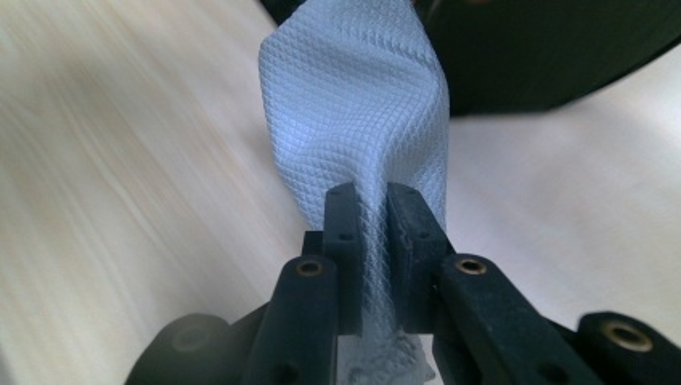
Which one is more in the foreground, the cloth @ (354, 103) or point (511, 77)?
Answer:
the cloth @ (354, 103)
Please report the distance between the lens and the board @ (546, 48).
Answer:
153 mm
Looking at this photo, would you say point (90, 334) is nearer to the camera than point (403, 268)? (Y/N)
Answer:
N
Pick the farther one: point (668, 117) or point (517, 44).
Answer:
point (668, 117)
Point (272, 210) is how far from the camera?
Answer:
179 mm
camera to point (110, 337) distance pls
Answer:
162 mm
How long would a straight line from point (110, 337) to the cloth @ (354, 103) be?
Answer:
156 mm
